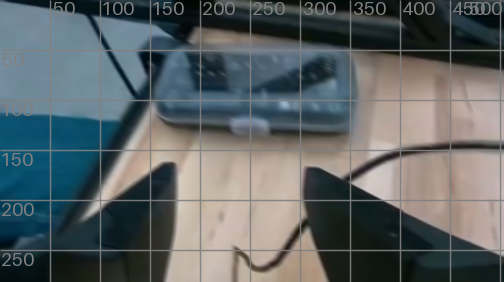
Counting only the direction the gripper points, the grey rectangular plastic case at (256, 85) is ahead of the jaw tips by 170mm.
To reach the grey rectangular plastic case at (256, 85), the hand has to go right.
